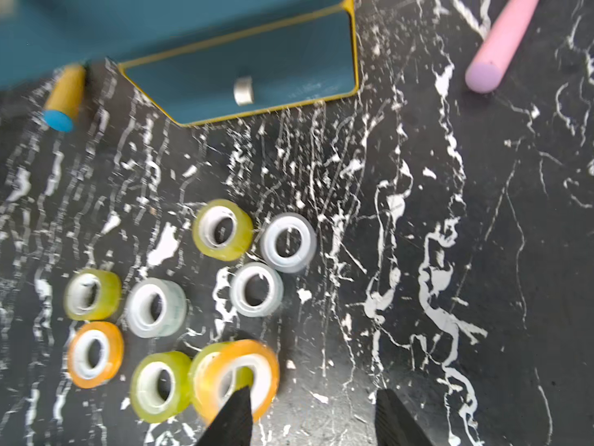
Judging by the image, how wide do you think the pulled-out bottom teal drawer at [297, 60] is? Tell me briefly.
Roughly 0.067 metres.
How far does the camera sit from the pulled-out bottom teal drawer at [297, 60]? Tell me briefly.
About 0.213 metres from the camera.
